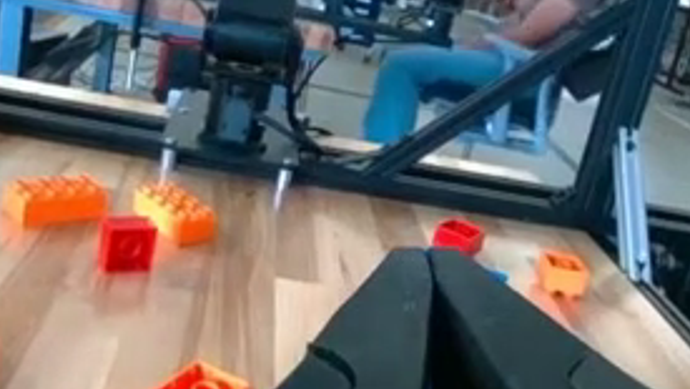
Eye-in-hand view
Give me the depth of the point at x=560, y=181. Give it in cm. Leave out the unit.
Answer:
91.4
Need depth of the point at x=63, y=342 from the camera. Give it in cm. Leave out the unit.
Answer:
45.5
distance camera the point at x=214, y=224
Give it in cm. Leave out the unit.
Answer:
61.4
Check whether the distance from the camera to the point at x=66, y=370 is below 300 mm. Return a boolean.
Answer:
False
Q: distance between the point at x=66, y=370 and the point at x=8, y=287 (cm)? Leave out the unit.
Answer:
9.4
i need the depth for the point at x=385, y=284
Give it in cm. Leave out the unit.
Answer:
9.3
